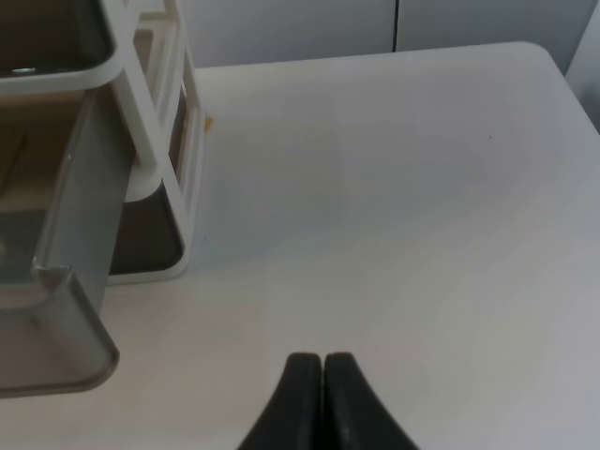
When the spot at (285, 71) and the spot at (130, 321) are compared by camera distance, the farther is the spot at (285, 71).
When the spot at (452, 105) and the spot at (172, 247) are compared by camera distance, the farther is the spot at (452, 105).
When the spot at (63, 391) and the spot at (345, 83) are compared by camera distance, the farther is the spot at (345, 83).
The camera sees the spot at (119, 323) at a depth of 44.1 centimeters.
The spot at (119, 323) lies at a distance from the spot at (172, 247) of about 7.2 centimeters.
